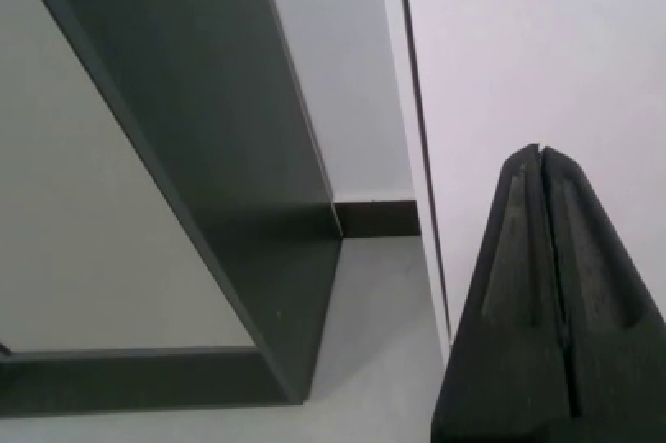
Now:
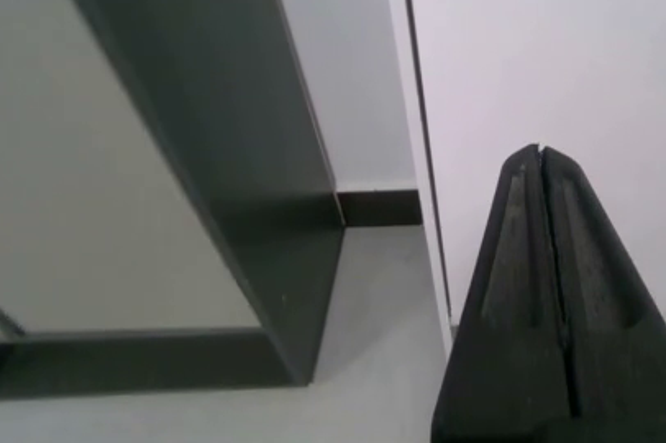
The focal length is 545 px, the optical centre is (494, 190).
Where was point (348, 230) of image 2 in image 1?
[345, 241]
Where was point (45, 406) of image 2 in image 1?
[32, 424]
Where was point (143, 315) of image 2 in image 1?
[133, 335]
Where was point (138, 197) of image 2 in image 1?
[125, 218]
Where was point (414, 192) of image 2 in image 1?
[412, 203]
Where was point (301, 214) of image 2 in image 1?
[296, 227]
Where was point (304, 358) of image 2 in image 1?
[299, 375]
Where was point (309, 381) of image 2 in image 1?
[304, 399]
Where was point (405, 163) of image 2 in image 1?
[403, 174]
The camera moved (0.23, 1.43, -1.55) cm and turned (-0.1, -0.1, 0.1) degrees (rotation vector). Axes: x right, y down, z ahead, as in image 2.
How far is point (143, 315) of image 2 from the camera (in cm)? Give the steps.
In image 1: (133, 335)
Lens distortion: small
Corrected for the turn = (133, 335) rotated by (0.1, 0.1, -0.1) degrees = (135, 334)
Disparity in y = 334 - 315 = 19 px
Pixels from centre = 334 - 190 = 144 px
Depth = (focal length · move down - pixels from centre · move ahead) / disparity = (545 · 1.43 - 144 · (-1.55)) / 19 = (779.35 - (-223.2)) / 19 = 1002.55 / 19 = 52.8 cm
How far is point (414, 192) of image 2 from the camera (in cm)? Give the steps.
In image 1: (412, 203)
Lens distortion: small
Corrected for the turn = (412, 203) rotated by (0.1, 0.1, -0.1) degrees = (413, 202)
Disparity in y = 202 - 192 = 10 px
Pixels from centre = 202 - 190 = 12 px
Depth = (focal length · move down - pixels from centre · move ahead) / disparity = (545 · 1.43 - 12 · (-1.55)) / 10 = (779.35 - (-18.6)) / 10 = 797.95 / 10 = 79.8 cm
